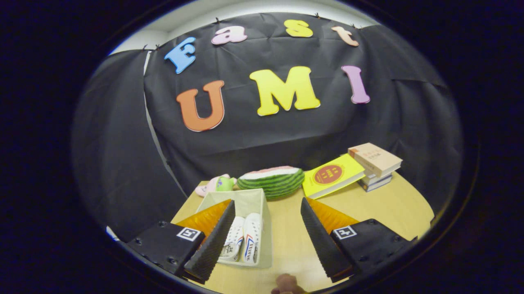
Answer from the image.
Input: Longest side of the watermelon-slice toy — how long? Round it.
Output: Roughly 11 in at its longest.
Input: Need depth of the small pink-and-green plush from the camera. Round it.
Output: 21 in or so.
